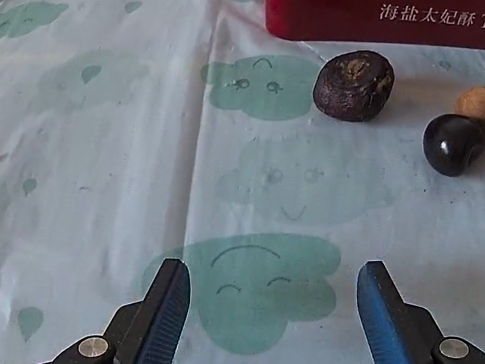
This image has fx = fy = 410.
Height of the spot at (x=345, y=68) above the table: 2 cm.
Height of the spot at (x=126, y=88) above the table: 0 cm.
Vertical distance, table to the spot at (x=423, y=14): 2 cm.
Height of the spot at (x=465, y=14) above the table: 2 cm.
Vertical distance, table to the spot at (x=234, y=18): 0 cm.
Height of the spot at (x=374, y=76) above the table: 2 cm.
